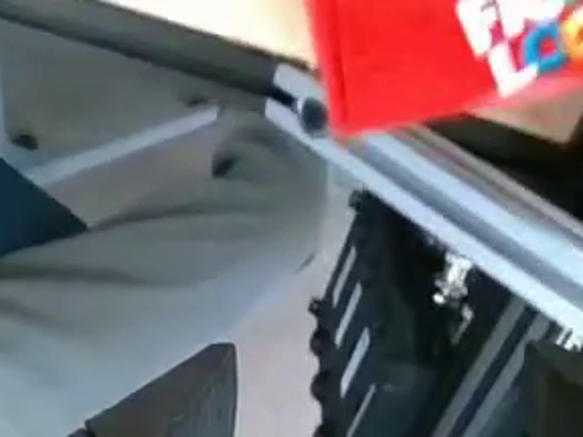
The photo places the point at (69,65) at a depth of 21.8 centimeters.
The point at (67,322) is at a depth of 54.7 centimeters.
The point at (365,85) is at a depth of 9.5 centimeters.
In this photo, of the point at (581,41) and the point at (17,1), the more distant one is the point at (17,1).
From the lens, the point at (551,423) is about 9.1 centimeters away.
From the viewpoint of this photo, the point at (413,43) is 9.1 centimeters away.
